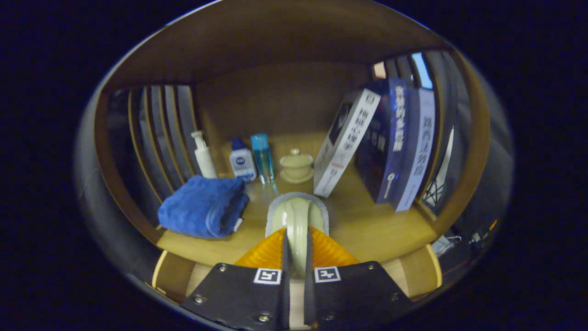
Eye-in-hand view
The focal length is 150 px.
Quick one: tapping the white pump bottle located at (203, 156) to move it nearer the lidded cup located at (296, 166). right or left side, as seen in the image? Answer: left
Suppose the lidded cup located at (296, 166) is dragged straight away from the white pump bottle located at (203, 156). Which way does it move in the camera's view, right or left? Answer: right
